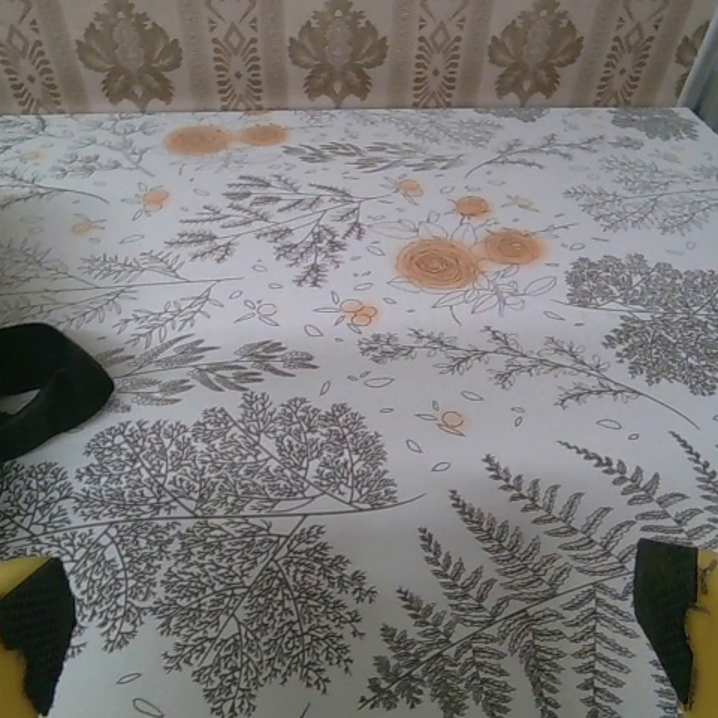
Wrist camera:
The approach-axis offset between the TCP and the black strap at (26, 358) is 13 cm.
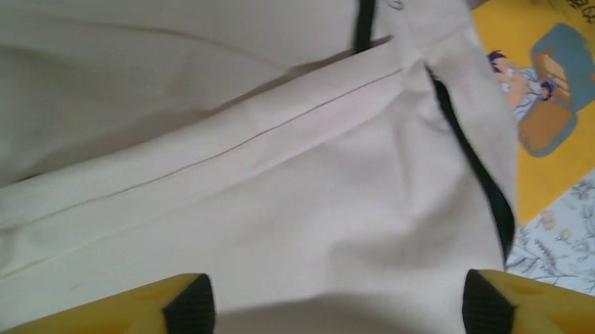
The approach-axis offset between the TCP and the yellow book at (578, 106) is 20 cm.
